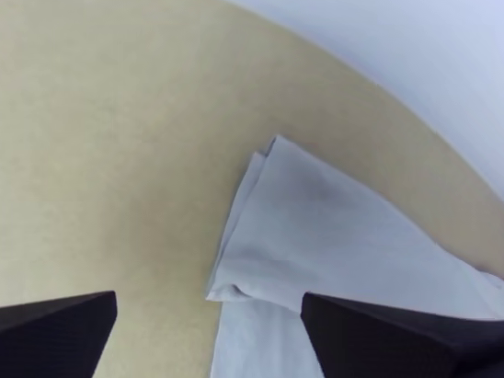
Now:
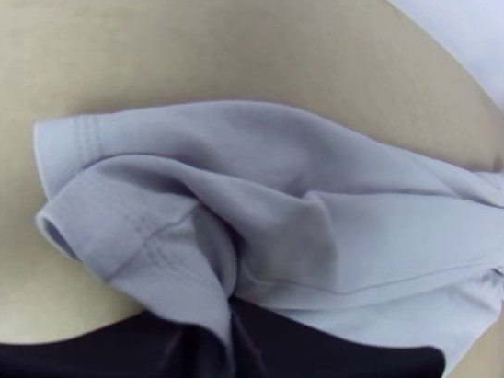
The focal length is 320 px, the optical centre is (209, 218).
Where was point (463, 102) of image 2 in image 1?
[482, 219]
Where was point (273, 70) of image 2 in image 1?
[354, 177]
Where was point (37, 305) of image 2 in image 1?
[230, 254]
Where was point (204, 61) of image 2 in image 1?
[322, 165]
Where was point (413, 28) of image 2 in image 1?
[452, 157]
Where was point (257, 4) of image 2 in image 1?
[351, 136]
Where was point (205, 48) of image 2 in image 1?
[323, 158]
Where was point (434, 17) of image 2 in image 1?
[472, 149]
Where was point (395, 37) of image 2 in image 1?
[434, 165]
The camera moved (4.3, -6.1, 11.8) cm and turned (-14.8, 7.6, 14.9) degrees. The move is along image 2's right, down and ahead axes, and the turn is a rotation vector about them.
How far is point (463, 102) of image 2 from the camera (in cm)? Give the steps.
Same point in image 1: (482, 219)
Lens distortion: too large to triangulate
Depth ≈ 29.6 cm
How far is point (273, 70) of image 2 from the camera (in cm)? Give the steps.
Same point in image 1: (354, 177)
Lens distortion: too large to triangulate
Depth ≈ 14.8 cm
